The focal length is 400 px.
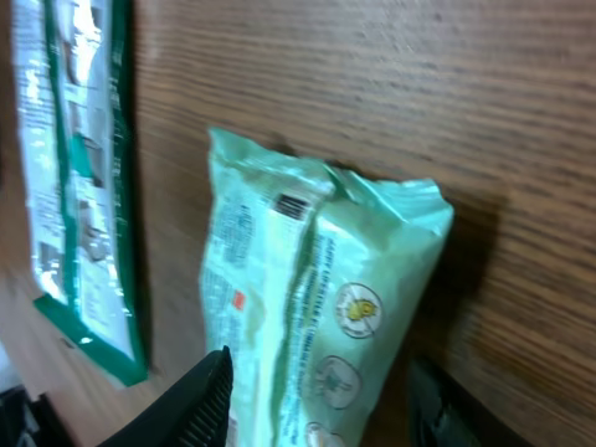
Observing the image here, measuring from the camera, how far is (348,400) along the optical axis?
96 millimetres

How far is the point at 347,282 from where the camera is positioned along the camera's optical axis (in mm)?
91

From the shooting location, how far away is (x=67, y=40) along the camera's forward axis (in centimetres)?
20.2

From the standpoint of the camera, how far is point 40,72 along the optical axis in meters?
0.242

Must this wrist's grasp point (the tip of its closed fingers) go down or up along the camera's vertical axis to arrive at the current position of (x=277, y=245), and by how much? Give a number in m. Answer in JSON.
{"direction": "up", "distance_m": 0.029}

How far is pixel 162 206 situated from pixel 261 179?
0.328ft

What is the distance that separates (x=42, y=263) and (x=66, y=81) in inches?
5.88

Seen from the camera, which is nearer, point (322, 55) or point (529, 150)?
point (529, 150)

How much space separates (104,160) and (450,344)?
0.580ft

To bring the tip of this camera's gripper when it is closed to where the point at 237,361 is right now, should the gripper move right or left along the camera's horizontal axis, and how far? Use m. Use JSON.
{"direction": "left", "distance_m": 0.023}

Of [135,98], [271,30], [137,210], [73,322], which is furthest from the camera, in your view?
[73,322]

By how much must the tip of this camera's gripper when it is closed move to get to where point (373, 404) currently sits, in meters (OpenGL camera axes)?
(0.014, -0.010, -0.004)

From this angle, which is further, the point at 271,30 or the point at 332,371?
the point at 271,30

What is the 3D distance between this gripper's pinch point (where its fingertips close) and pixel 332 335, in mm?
9

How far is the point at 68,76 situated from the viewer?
211 mm

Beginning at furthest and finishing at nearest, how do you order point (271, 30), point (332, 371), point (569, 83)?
point (271, 30)
point (332, 371)
point (569, 83)

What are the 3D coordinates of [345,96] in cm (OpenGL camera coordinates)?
(1.4, 3.6, -11.2)

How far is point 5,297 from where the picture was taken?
1.672ft

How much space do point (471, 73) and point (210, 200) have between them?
11.2cm

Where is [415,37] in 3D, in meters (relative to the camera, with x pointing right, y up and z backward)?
(0.028, 0.045, -0.095)

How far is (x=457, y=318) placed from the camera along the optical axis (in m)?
0.101

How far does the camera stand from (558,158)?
0.259 feet

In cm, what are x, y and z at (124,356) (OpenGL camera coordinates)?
(-10.3, -8.0, -24.5)

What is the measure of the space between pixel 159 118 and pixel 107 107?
0.097ft

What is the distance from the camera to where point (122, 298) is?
8.82 inches

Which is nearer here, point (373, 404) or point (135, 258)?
point (373, 404)
